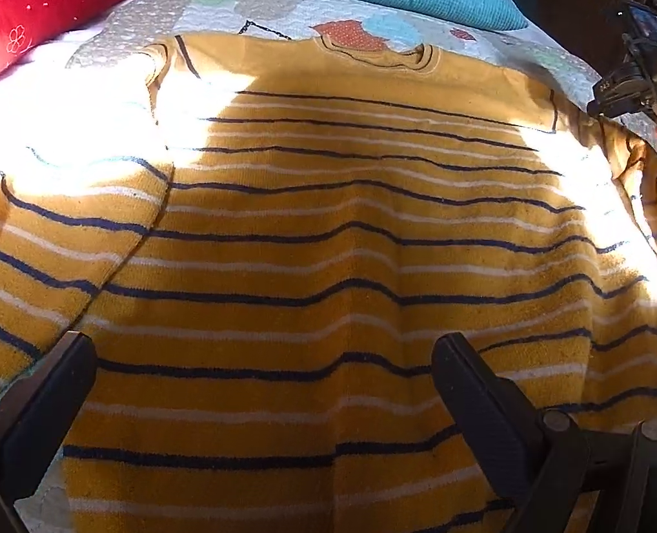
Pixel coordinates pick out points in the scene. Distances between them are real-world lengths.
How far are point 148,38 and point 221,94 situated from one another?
16.0 cm

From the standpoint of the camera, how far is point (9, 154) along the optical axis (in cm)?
21.8

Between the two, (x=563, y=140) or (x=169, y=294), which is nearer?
(x=169, y=294)

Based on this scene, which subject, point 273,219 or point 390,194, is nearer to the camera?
point 273,219

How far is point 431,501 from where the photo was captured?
12.4 cm

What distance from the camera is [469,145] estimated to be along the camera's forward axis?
303mm

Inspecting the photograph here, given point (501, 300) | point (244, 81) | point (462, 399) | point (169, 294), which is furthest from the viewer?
point (244, 81)

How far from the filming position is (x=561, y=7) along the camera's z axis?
83.94 inches

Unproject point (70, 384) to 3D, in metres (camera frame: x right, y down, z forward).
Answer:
(-0.065, 0.033, 0.084)

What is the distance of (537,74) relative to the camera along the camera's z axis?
0.472 meters

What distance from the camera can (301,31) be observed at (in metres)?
0.428

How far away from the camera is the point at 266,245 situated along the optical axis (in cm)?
20.7

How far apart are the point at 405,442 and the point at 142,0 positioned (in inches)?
24.00

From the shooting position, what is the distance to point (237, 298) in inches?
7.24

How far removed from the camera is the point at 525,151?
1.042 feet

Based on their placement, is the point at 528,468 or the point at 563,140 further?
the point at 563,140

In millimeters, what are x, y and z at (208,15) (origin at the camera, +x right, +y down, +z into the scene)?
(-146, -320, 415)

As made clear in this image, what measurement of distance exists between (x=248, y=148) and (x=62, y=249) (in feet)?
0.457

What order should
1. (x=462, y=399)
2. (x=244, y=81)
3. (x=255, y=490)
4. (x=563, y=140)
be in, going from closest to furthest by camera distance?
(x=462, y=399)
(x=255, y=490)
(x=244, y=81)
(x=563, y=140)

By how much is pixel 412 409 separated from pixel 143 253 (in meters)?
0.150

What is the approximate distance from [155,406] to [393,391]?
0.097 metres

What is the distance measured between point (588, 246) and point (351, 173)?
178 mm

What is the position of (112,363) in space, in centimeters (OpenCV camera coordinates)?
(-8.8, 4.4, 14.5)
